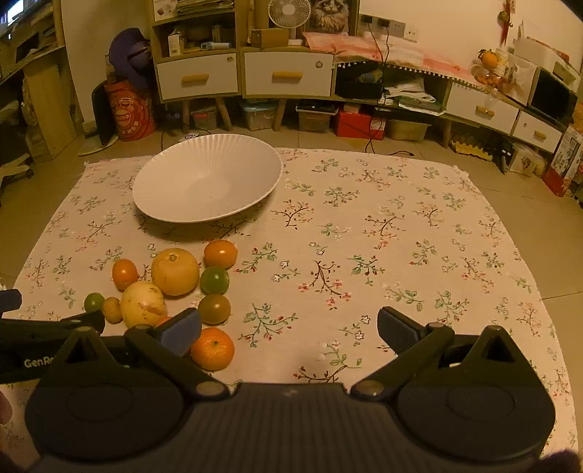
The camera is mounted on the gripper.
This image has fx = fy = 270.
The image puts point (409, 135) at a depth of 46.1 inches.
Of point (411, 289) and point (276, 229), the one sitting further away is point (276, 229).
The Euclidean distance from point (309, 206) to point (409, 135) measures 43.6 inches.
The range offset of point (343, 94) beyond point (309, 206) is 25.6 inches.
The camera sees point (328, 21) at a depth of 36.9 inches.
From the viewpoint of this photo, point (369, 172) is 16.7 inches away.
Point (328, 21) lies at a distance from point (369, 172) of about 42.4 inches.
